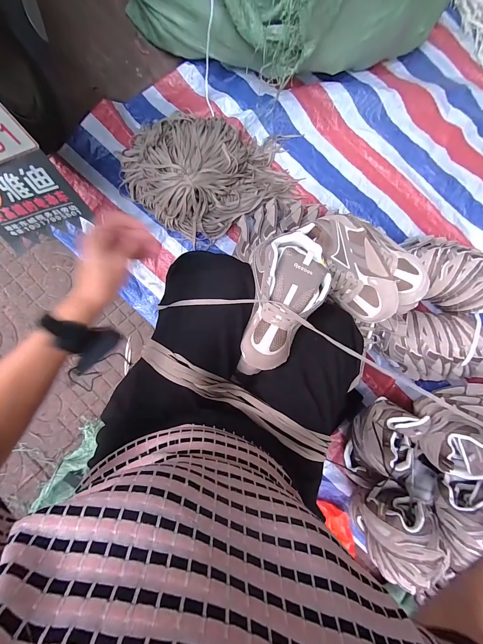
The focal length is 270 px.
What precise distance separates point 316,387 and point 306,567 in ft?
0.91

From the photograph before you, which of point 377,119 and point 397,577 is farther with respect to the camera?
point 377,119

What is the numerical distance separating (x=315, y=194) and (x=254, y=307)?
526 millimetres

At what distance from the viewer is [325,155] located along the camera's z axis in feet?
2.72

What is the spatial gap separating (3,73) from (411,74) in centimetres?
109.3

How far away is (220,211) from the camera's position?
747 millimetres

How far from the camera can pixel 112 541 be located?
0.18 meters

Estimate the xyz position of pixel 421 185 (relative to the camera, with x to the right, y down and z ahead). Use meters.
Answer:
(0.549, -0.415, 0.837)

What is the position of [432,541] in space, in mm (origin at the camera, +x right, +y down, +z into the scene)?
(358, 413, 515)

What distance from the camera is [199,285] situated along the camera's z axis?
46.9cm

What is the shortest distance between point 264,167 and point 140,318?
1.874ft

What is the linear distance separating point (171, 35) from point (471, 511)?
1301 mm

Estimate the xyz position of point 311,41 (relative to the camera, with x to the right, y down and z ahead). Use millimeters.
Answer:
(161, -642, 627)

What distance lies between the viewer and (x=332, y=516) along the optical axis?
0.76m

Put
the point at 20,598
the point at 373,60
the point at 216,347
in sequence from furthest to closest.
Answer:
the point at 373,60
the point at 216,347
the point at 20,598

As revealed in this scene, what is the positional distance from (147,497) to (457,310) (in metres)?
0.87

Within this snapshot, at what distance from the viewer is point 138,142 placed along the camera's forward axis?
758 mm

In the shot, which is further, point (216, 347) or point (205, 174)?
point (205, 174)

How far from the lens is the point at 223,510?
23.2 cm

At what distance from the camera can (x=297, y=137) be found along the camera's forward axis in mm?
826

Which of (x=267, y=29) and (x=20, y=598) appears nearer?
(x=20, y=598)

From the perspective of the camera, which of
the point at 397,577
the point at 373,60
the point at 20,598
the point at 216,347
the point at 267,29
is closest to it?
the point at 20,598

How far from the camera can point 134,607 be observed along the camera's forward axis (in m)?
0.15
